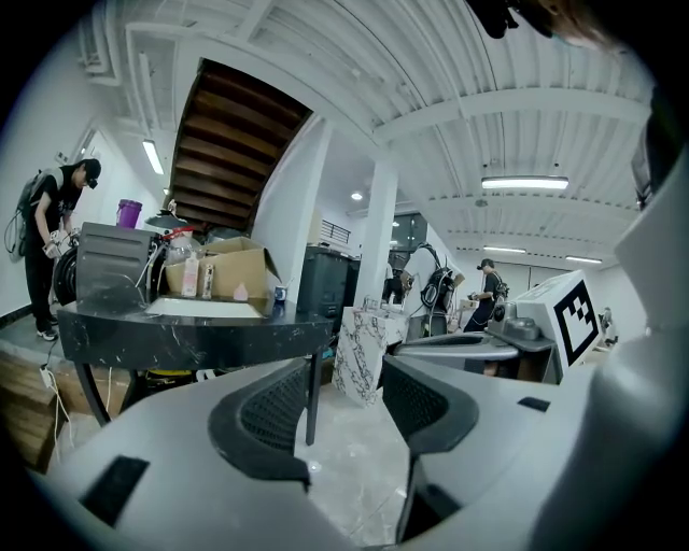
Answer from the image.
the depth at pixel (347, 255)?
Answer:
1.74m.
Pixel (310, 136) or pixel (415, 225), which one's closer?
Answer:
Pixel (310, 136).
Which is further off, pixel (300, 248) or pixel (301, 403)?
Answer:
Pixel (300, 248).
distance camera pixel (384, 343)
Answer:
1.19m.
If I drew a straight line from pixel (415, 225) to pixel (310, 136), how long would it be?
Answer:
3.92m.
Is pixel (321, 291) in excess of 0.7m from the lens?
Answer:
Yes.
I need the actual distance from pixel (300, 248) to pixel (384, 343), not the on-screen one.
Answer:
1.04m.
